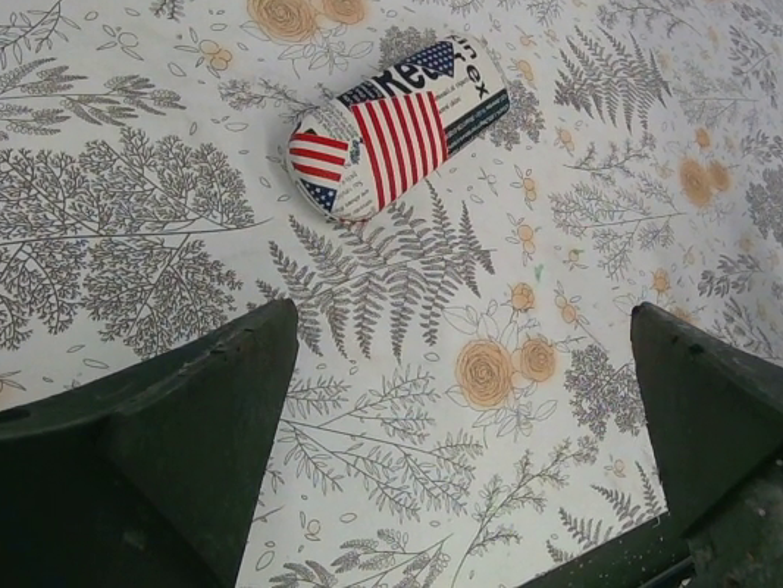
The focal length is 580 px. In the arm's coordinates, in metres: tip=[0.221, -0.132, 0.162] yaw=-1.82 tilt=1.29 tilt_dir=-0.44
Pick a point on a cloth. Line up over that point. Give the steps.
Cloth: pixel (669, 165)
Spot straight below the gripper: (288, 378)
Offset right in the image ~ 0.303 m
Offset up in the image ~ 0.203 m
Image right, in the arm's axes = (cos(yaw), sin(yaw)) = (cos(-1.82), sin(-1.82)) = (-0.247, -0.969)
Image up, in the arm's axes = (-sin(yaw), cos(yaw)) = (0.969, -0.247)
Move = offset right * image right + offset up * image up = 0.303 * (-0.247, -0.969) + 0.203 * (0.969, -0.247) = (0.122, -0.344) m
New position = tip + move = (0.221, -0.132) + (0.122, -0.344) = (0.343, -0.476) m
Distance to move = sqrt(0.122**2 + (-0.344)**2) = 0.365 m
Lined up before the move (within 0.02 m)? 0.365 >= 0.02, so no
